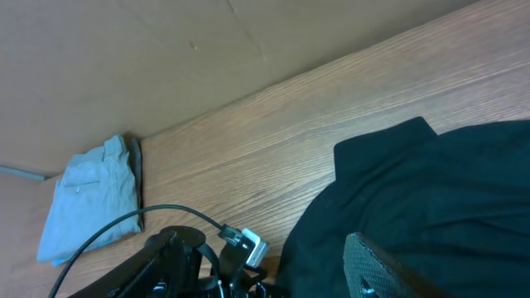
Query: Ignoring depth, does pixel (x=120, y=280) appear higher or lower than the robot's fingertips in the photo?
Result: Lower
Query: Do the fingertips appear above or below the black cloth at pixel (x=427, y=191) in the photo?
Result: Below
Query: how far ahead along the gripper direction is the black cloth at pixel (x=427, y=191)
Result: 27.5 centimetres
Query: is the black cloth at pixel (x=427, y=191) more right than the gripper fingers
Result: Yes
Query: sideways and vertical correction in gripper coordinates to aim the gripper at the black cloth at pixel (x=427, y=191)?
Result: 25.2 centimetres right / 16.0 centimetres down
